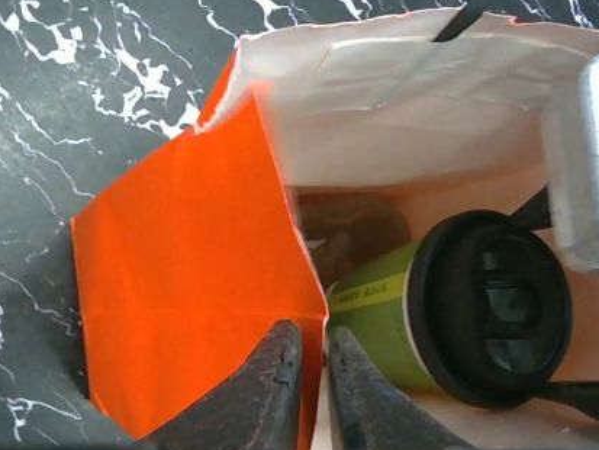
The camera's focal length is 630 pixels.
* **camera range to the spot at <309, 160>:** 30.1 centimeters
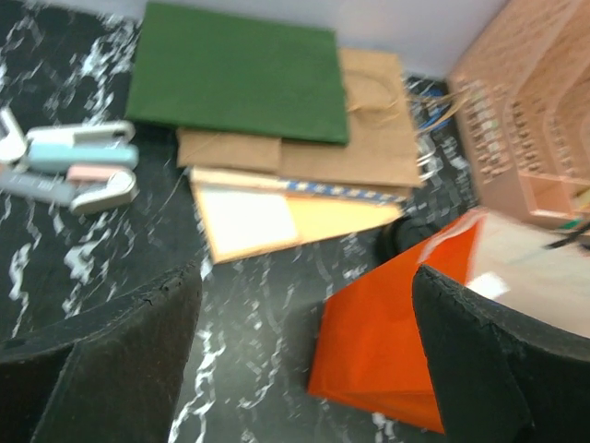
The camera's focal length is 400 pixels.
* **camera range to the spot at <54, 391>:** 6.7 centimeters
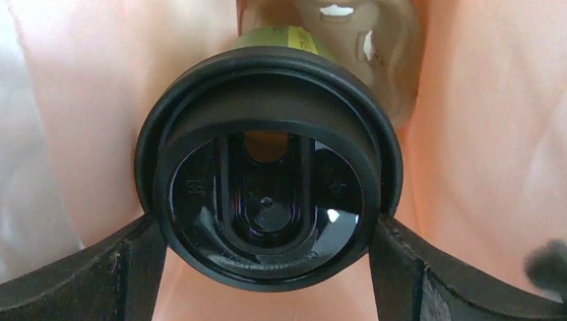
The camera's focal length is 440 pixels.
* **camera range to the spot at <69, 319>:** 7.9 centimeters
